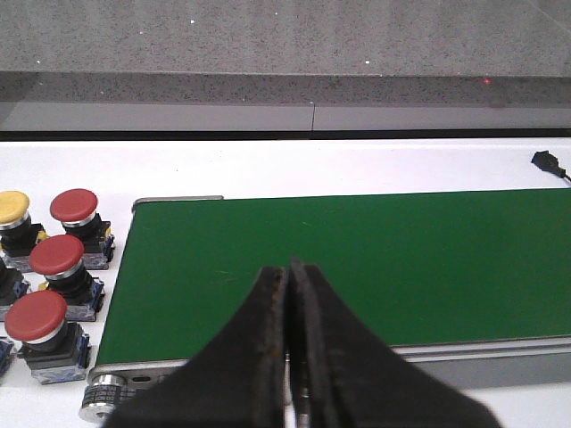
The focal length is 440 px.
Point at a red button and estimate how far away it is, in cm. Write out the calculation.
Position in the image: (72, 205)
Endpoints: (51, 205), (96, 205)
Apparent span = 96 - 51 = 45 px
Physical span ~ 3.6 cm
Distance from the camera = focal length * physical span / apparent span = 440 * 3.6 / 45 = 35.2 cm
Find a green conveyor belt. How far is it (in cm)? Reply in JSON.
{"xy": [459, 267], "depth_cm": 34.2}
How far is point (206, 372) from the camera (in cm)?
6.6
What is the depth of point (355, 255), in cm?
34.8
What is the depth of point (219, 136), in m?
0.578
